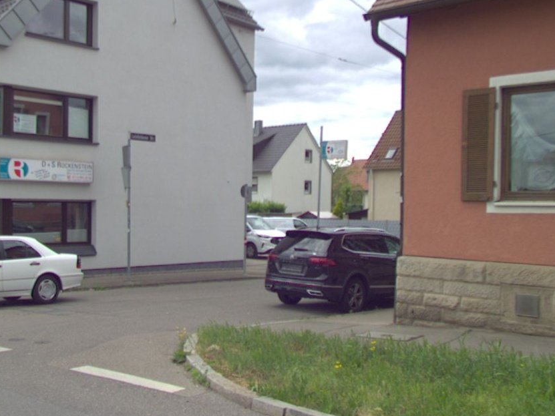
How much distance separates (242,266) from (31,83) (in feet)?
33.2

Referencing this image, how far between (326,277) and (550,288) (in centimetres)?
451

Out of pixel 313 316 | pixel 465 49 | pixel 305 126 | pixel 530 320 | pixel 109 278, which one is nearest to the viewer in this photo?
pixel 530 320

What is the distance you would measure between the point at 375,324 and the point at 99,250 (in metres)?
11.5

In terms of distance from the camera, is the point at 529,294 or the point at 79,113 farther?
the point at 79,113

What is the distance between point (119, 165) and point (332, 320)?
11.1m

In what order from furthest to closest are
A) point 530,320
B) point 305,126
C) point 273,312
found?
point 305,126 → point 273,312 → point 530,320

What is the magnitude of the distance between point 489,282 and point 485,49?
310 centimetres

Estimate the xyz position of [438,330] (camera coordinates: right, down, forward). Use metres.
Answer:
(2.13, 1.61, 9.42)

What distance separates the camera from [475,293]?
9.62 metres

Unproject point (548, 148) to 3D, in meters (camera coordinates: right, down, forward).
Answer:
(3.50, -0.76, 9.40)

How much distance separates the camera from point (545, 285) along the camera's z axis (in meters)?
9.17

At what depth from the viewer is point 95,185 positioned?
1916 cm

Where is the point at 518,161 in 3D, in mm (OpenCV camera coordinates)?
(3211, -607, 9643)

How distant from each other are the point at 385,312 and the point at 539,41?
5138mm

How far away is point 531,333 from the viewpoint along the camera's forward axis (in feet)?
29.4

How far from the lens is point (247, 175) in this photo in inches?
998

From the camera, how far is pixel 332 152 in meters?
30.4

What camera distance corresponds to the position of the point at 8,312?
36.0 ft

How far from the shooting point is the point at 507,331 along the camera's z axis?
9.17 metres

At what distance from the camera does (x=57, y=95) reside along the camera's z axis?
20727mm

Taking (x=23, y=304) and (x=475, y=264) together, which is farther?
(x=23, y=304)

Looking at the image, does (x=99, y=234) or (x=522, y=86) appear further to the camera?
(x=99, y=234)
